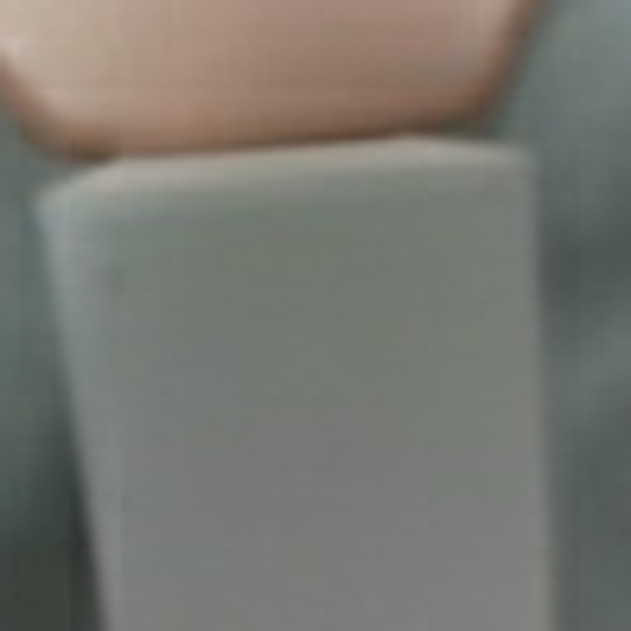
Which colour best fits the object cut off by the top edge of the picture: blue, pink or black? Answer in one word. Pink
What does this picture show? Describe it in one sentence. A blurry close-up of a plain grey block-like object with a smooth pinkish-beige object just above it, against a blurred grey-green background.
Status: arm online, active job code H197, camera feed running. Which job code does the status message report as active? Job code H197
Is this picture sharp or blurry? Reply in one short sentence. The picture is blurry.
Find the distance between the surface at (x=315, y=3) and the camera. Answer in cm. Number only. 6
